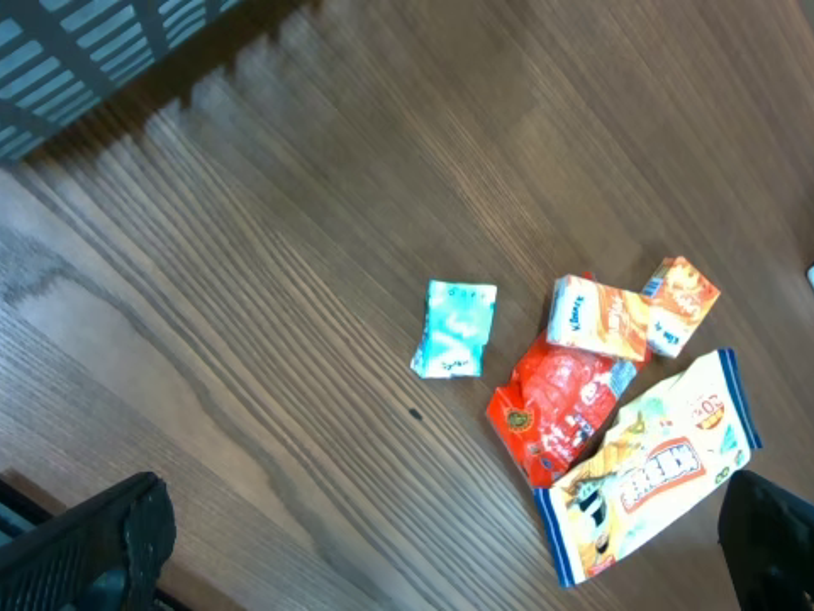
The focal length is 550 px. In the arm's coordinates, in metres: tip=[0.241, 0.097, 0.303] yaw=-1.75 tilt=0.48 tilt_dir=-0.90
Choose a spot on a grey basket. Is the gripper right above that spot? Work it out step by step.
Grey basket: at (14, 61)
Where the gripper would land: (302, 310)
Gap right in the picture ≈ -0.116 m
Gap up in the picture ≈ 0.112 m
Picture right, in the arm's axes = (cos(yaw), sin(yaw)) = (cos(-1.75), sin(-1.75)) = (-0.178, -0.984)
Picture up, in the arm's axes = (-sin(yaw), cos(yaw)) = (0.984, -0.178)
Move = gap right · picture right + gap up · picture up = -0.116 · (-0.178, -0.984) + 0.112 · (0.984, -0.178) = (0.131, 0.094) m
Target = tip + move = (0.241, 0.097) + (0.131, 0.094) = (0.372, 0.191) m
Distance to move = √(0.131² + 0.094²) = 0.161 m
Lined up (within 0.02 m)? 0.161 ≥ 0.02, so no
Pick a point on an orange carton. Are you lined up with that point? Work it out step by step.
Orange carton: at (680, 294)
Where the gripper would land: (302, 310)
Gap right in the picture ≈ 0.309 m
Gap up in the picture ≈ 0.008 m
Picture right, in the arm's axes = (cos(yaw), sin(yaw)) = (cos(-1.75), sin(-1.75)) = (-0.178, -0.984)
Picture up, in the arm's axes = (-sin(yaw), cos(yaw)) = (0.984, -0.178)
Move = gap right · picture right + gap up · picture up = 0.309 · (-0.178, -0.984) + 0.008 · (0.984, -0.178) = (-0.047, -0.305) m
Target = tip + move = (0.241, 0.097) + (-0.047, -0.305) = (0.194, -0.208) m
Distance to move = √((-0.047)² + (-0.305)²) = 0.309 m
Lined up (within 0.02 m)? 0.309 ≥ 0.02, so no
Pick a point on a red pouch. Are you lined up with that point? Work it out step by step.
Red pouch: at (550, 408)
Where the gripper would land: (302, 310)
Gap right in the picture ≈ 0.183 m
Gap up in the picture ≈ -0.079 m
Picture right, in the arm's axes = (cos(yaw), sin(yaw)) = (cos(-1.75), sin(-1.75)) = (-0.178, -0.984)
Picture up, in the arm's axes = (-sin(yaw), cos(yaw)) = (0.984, -0.178)
Move = gap right · picture right + gap up · picture up = 0.183 · (-0.178, -0.984) + (-0.079) · (0.984, -0.178) = (-0.110, -0.166) m
Target = tip + move = (0.241, 0.097) + (-0.110, -0.166) = (0.131, -0.069) m
Distance to move = √((-0.110)² + (-0.166)²) = 0.199 m
Lined up (within 0.02 m)? 0.199 ≥ 0.02, so no
